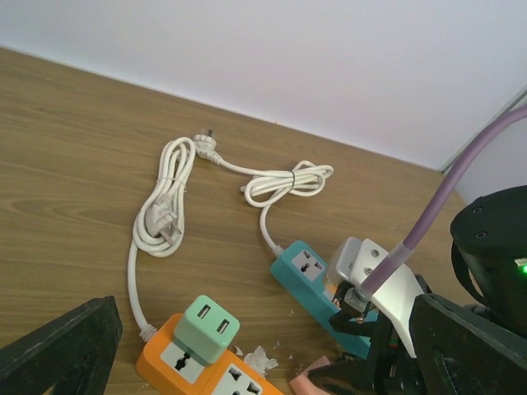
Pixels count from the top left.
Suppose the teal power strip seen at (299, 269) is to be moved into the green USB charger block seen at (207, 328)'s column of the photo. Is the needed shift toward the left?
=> Yes.
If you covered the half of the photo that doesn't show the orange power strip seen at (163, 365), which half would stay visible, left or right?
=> Left.
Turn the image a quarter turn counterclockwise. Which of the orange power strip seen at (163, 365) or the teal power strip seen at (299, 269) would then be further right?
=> The orange power strip.
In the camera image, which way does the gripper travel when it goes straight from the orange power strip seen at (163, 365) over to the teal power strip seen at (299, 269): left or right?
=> Right.
